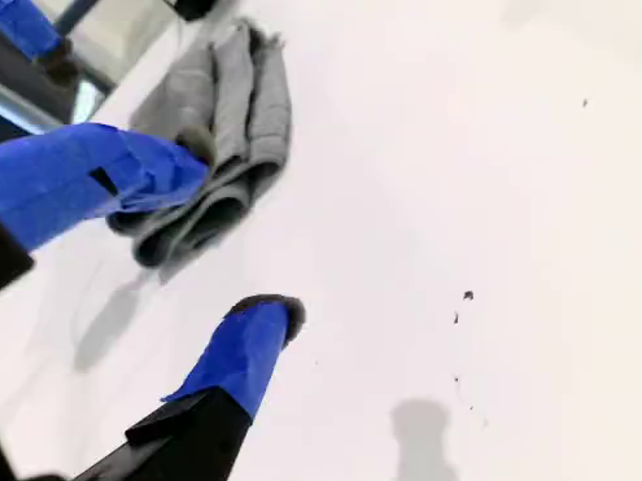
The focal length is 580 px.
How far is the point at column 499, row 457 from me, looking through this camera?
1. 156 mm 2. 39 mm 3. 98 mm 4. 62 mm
1
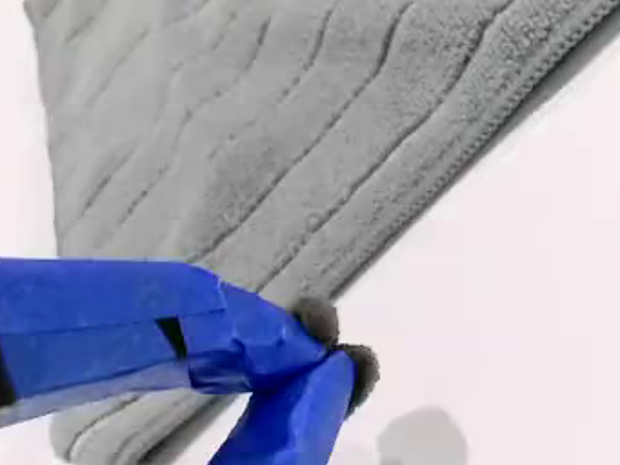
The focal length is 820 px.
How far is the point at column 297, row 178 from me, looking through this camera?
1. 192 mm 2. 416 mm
1
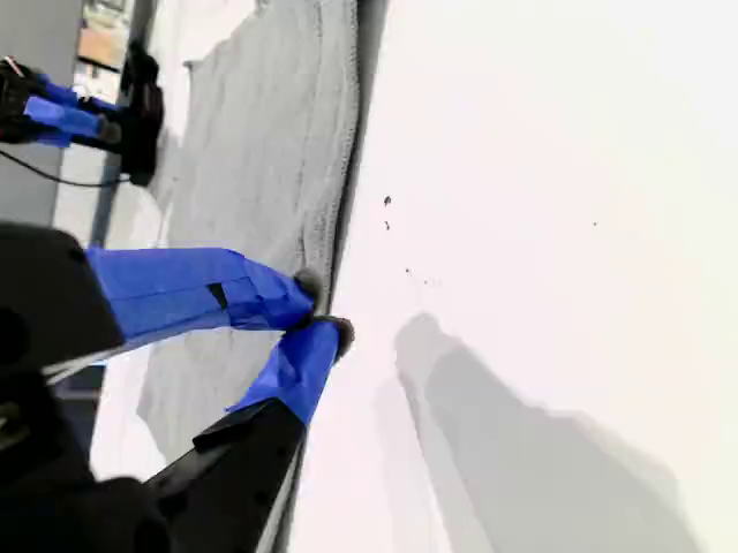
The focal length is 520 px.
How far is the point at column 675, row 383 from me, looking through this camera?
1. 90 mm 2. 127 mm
1
